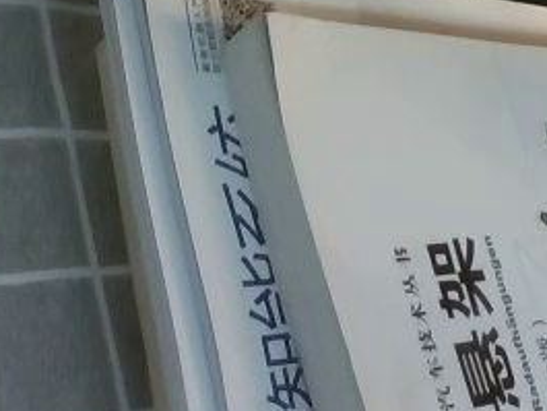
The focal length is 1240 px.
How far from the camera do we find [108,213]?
1.156 ft

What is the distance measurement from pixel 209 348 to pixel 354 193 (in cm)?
6.0

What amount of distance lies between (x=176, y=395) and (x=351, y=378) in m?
0.04

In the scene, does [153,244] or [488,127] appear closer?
[153,244]

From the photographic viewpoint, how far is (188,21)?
0.33 metres

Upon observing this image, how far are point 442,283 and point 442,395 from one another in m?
0.03

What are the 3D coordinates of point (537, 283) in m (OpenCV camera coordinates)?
(0.078, 0.023, 0.365)

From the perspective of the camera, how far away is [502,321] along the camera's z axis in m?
0.35

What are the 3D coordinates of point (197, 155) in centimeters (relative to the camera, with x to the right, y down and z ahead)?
(-1.9, -1.3, 31.7)

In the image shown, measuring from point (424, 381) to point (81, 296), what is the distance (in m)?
0.09

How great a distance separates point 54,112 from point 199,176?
60 millimetres

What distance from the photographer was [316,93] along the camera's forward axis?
334 mm

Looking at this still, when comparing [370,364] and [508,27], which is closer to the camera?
[370,364]

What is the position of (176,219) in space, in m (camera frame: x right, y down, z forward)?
(-0.024, 0.004, 0.312)

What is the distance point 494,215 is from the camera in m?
0.36

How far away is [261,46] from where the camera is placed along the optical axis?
328 millimetres

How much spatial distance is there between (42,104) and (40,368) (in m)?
0.08

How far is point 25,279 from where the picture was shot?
12.89 inches

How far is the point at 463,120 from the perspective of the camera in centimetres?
37.4

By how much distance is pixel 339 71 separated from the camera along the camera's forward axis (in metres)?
0.34

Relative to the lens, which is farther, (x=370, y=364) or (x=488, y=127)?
(x=488, y=127)
